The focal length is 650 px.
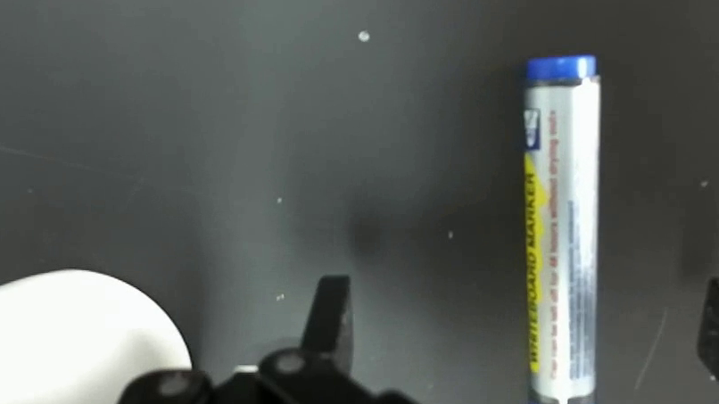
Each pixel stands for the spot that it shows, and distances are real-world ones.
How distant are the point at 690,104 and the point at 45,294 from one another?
0.18m

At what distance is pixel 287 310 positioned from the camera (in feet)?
0.65

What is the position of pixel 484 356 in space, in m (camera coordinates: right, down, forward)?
(0.037, 0.046, 0.190)

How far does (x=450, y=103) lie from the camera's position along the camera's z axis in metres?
0.18

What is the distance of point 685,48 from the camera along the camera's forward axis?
0.17 m

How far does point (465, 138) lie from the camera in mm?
179

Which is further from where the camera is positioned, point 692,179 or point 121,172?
point 121,172

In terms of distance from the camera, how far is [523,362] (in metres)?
0.19

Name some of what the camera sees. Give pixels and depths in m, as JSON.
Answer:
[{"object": "marker", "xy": [563, 238], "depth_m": 0.163}]

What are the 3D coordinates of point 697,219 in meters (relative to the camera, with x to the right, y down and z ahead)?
(0.093, 0.005, 0.173)

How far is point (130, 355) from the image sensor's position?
0.578 ft

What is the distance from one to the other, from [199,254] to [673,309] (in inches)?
5.44

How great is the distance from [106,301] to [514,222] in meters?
0.12

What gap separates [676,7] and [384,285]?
0.11 meters

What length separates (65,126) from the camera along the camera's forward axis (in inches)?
7.78

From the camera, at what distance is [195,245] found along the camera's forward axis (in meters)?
0.20
